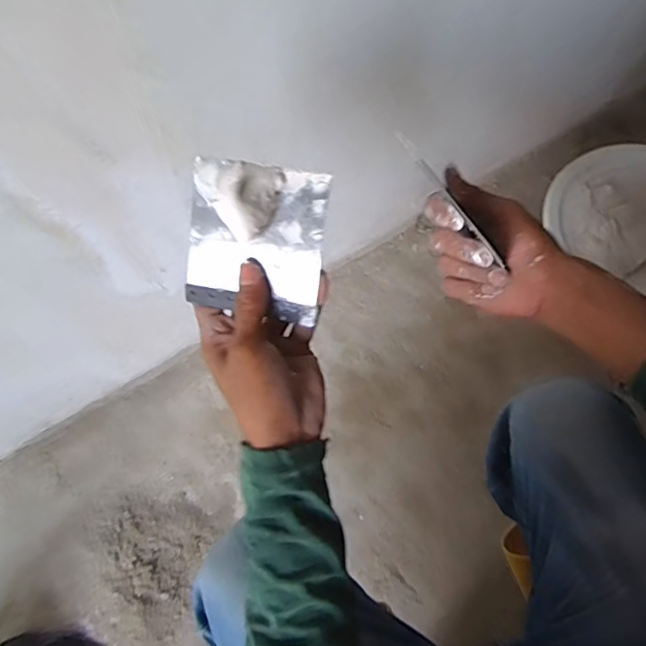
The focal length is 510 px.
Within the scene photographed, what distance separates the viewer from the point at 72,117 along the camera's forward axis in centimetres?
39.6

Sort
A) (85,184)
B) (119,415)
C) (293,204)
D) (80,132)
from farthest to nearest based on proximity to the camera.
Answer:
1. (119,415)
2. (85,184)
3. (80,132)
4. (293,204)

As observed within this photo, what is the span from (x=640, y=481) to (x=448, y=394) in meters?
0.406

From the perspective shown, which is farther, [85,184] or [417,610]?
[417,610]

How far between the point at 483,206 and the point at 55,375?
620mm

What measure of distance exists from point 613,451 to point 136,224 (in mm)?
515

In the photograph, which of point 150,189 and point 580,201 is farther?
point 580,201

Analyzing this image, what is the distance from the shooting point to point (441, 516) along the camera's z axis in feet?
2.653

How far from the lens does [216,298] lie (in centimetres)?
37.8

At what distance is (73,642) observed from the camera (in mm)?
716

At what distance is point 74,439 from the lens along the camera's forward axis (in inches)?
32.36

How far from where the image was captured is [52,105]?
37.9 cm

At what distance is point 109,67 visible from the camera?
0.380 metres

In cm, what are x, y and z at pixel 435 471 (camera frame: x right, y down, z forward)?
(18.3, 24.3, 83.3)

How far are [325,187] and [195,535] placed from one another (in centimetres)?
62.6

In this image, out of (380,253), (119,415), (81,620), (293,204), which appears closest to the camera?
(293,204)

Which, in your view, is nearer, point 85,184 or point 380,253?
point 85,184

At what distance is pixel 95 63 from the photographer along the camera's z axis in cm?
37.2

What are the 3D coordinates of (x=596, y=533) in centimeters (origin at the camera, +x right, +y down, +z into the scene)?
(23.9, 18.4, 44.7)

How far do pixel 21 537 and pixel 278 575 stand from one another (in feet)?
1.987

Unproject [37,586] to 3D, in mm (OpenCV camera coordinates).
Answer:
(-423, 391, 739)

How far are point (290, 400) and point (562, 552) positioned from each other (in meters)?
0.312

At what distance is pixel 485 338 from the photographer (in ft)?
2.915
